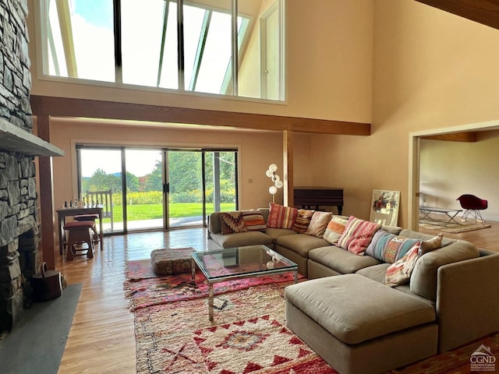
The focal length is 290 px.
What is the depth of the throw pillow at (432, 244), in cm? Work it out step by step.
Endpoints: (419, 249), (442, 240)
Physical span ≈ 20.5 cm
Span in pixels = √((442 - 419)² + (249 - 240)²) = 25 px
Depth = focal length × physical span / span in pixels = 290 × 20.5 / 25 = 237.8 cm
